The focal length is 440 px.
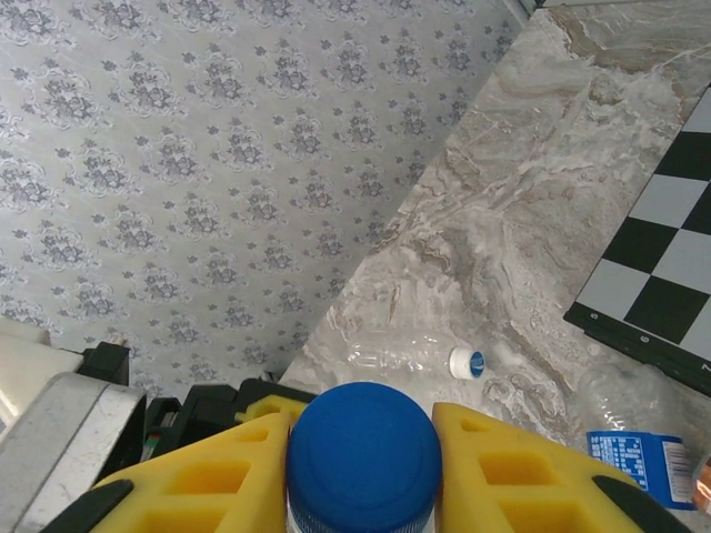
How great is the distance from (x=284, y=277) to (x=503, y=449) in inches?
25.30

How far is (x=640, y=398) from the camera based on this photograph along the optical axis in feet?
0.922

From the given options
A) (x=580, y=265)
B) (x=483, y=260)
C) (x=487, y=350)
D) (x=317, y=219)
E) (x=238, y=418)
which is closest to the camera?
(x=238, y=418)

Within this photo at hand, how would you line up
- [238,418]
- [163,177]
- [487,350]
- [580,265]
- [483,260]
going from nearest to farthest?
[238,418]
[580,265]
[487,350]
[483,260]
[163,177]

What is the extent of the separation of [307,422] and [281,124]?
564 millimetres

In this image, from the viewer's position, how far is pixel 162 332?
2.150ft

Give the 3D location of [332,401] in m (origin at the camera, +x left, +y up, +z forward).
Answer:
(0.005, -0.026, 0.083)

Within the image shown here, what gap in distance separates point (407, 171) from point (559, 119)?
25.7cm

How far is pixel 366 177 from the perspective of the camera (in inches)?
26.67

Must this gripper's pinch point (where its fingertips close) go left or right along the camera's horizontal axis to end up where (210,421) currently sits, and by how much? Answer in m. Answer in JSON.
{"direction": "left", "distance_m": 0.059}

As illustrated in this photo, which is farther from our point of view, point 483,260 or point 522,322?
point 483,260

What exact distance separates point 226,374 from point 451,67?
2.016ft

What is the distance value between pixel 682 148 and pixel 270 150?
0.463m

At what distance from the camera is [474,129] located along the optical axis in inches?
23.53

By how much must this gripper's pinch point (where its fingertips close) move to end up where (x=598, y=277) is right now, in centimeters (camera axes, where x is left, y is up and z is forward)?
(-19.4, 2.7, 25.5)

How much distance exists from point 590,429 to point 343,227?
1.558 ft

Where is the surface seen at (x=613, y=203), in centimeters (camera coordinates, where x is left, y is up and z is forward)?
(-24.2, 6.0, 40.5)

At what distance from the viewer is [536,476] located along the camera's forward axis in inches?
2.74

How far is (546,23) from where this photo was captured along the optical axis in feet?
1.884

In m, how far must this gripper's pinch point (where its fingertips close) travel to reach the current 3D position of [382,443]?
0.017

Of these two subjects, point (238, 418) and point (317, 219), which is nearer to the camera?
point (238, 418)

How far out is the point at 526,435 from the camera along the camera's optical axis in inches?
2.99

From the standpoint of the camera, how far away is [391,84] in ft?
2.056

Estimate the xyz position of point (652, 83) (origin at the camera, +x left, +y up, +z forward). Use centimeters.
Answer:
(-29.2, 18.1, 42.4)

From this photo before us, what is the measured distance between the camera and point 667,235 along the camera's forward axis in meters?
0.322

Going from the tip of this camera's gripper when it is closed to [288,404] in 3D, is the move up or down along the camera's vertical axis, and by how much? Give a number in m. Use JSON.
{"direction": "down", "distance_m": 0.022}
